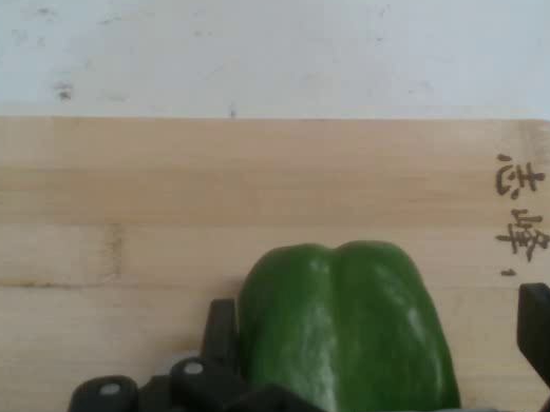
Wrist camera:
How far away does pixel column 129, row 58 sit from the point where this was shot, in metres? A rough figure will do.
I'd say 0.27 metres.
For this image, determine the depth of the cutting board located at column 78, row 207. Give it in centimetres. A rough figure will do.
It's 25 centimetres away.
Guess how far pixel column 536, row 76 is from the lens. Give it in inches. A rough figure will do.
11 inches or so.
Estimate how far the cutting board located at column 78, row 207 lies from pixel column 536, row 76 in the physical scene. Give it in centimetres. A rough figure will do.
The distance is about 20 centimetres.
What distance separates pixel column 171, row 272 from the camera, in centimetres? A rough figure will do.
Pixel column 171, row 272 sits about 25 centimetres away.
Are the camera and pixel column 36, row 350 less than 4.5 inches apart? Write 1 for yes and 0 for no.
0
